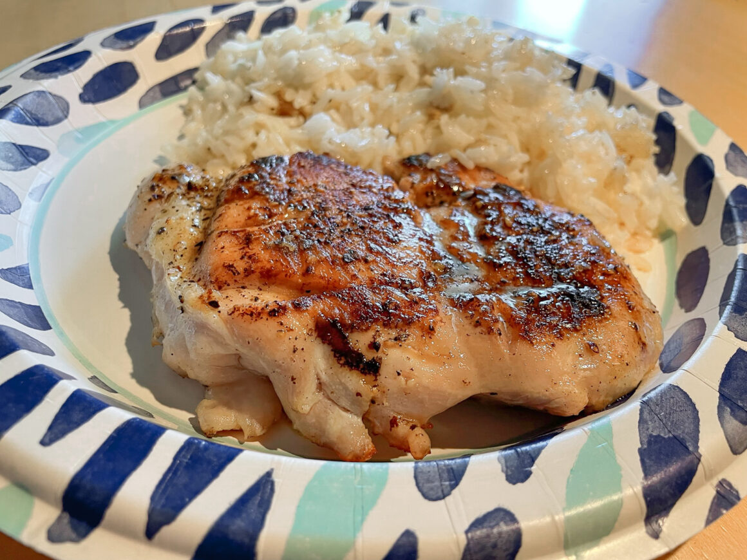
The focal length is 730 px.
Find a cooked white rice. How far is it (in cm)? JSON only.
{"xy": [431, 114], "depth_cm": 23.3}
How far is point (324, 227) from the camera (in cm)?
16.8
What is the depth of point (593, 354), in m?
0.155
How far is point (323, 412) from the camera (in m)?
0.152
